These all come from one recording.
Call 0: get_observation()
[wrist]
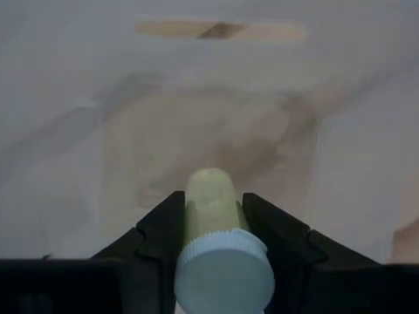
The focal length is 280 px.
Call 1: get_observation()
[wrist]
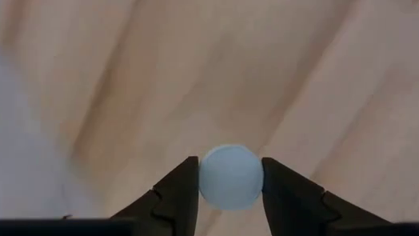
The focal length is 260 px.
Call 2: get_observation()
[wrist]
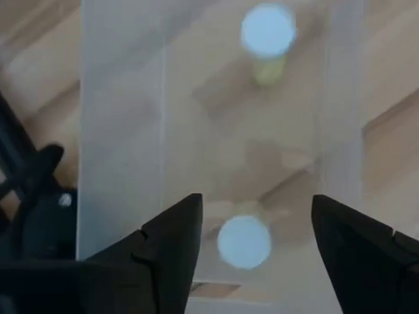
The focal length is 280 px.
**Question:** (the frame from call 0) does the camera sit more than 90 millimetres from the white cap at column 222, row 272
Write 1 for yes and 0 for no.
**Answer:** 0

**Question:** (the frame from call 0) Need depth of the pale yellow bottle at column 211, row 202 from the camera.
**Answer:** The pale yellow bottle at column 211, row 202 sits about 97 millimetres away.

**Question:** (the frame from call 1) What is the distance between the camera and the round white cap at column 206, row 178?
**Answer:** Roughly 109 millimetres from the viewpoint.

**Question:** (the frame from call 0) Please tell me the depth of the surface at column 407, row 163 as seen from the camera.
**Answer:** It's roughly 165 millimetres from the lens.

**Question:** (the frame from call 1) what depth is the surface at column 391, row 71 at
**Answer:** Its depth is about 196 millimetres.

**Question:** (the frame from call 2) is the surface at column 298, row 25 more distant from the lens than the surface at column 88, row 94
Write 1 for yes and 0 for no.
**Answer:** 0

